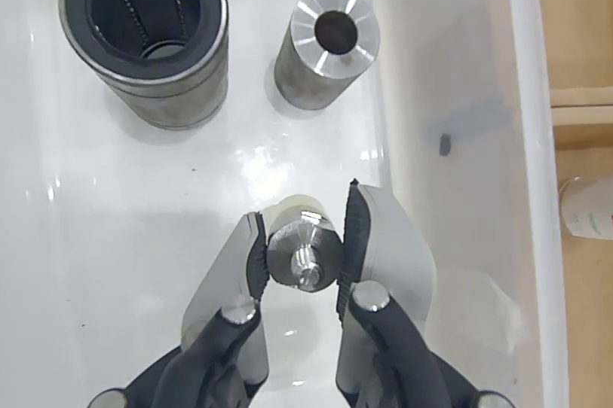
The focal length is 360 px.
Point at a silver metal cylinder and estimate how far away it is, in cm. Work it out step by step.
Location: (332, 40)
Opposite edges: (285, 35), (370, 64)
Span in pixels = sqrt((370 - 285)**2 + (64 - 35)**2) = 90 px
Real span ~ 3.7 cm
Distance from the camera = focal length * real span / span in pixels = 360 * 3.7 / 90 = 14.8 cm
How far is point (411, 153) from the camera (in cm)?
18.5
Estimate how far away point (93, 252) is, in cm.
17.4
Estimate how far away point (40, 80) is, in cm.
16.5
